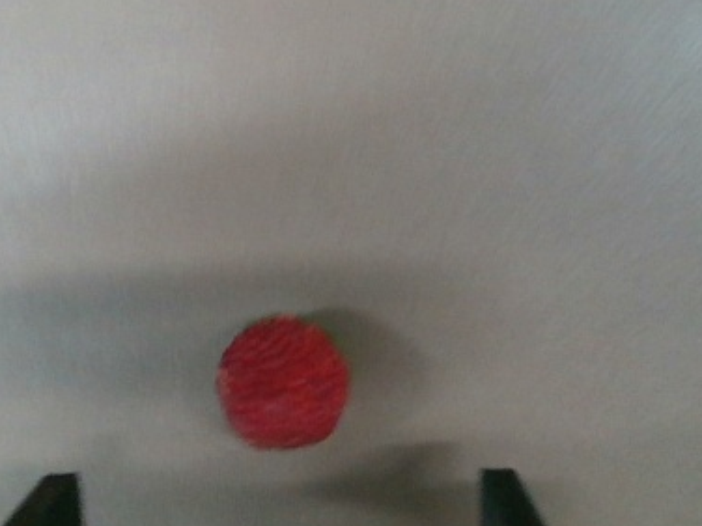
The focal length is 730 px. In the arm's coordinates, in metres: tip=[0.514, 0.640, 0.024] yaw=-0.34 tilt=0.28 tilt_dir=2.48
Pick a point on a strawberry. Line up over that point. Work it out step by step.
Strawberry: at (282, 383)
Where the gripper would land: (312, 449)
Error right in the picture: about 0.001 m
Error up in the picture: about 0.024 m
Picture right, in the arm's axes = (cos(yaw), sin(yaw)) = (cos(-0.34), sin(-0.34)) = (0.943, -0.333)
Picture up, in the arm's axes = (-sin(yaw), cos(yaw)) = (0.333, 0.943)
Move = error right * picture right + error up * picture up = 0.001 * (0.943, -0.333) + 0.024 * (0.333, 0.943) = (0.009, 0.022) m
Target = tip + move = (0.514, 0.640) + (0.009, 0.022) = (0.523, 0.662) m
Length of the move = sqrt(0.009^2 + 0.022^2) = 0.024 m
Lined up to begin with (within 0.02 m)? 0.024 >= 0.02, so no
